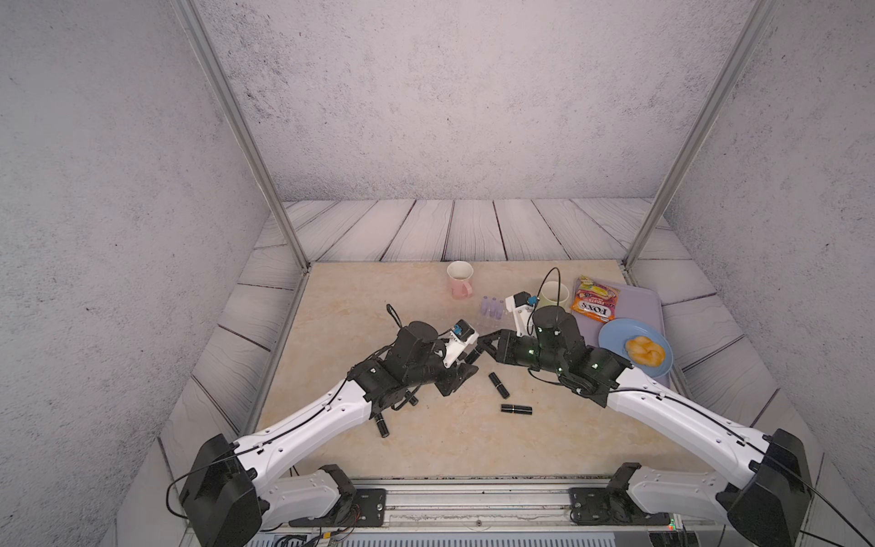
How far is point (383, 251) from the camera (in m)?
1.239
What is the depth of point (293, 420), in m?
0.475
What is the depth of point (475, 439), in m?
0.843
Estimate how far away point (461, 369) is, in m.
0.684
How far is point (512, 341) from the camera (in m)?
0.657
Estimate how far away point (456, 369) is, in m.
0.660
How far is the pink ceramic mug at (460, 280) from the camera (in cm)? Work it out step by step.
Real span ≈ 12.7 cm
Edge pixels: (460, 260), (460, 300)
Apparent span = 300 - 260 = 40 px
Focal length ≈ 340 px
Distance from the camera = focal length × real span / apparent span = 340 × 12.7 / 40 = 108.0 cm
